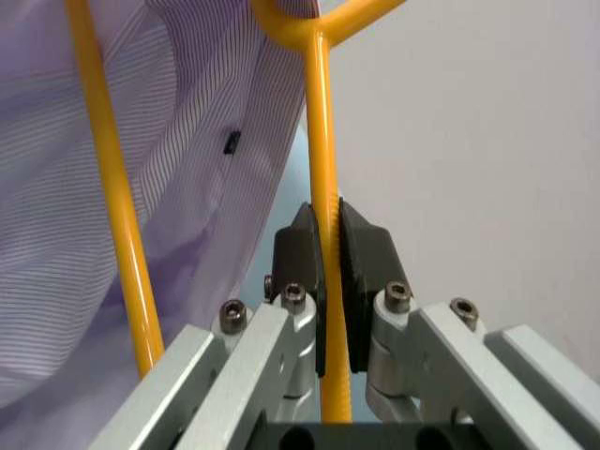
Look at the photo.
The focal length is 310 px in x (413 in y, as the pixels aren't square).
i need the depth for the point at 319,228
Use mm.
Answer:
121mm
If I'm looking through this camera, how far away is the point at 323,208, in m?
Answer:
0.122m
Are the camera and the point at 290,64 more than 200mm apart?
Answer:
nope
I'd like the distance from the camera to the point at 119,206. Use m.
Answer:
0.131m
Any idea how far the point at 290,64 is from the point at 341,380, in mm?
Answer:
112mm
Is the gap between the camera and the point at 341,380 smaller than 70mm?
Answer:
nope
